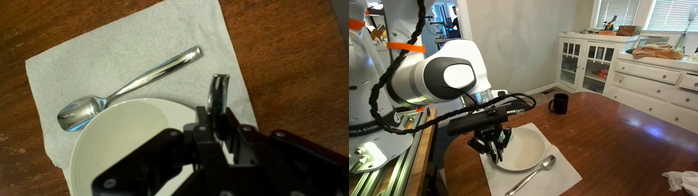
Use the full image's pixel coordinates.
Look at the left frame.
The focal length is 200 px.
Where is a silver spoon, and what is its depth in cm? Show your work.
Pixel: (152, 74)
Edges: (60, 125), (179, 54)
Size in the image = √((179 - 60)² + (125 - 54)²) = 139 px
True size ≈ 18.3 cm
Distance = focal length · true size / size in the image = 200 · 18.3 / 139 = 26.3 cm
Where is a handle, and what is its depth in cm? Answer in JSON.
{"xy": [218, 91], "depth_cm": 16.1}
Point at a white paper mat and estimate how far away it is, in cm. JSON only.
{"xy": [123, 51], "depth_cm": 26.3}
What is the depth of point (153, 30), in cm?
25.3
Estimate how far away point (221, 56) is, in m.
0.241
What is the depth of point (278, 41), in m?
0.231
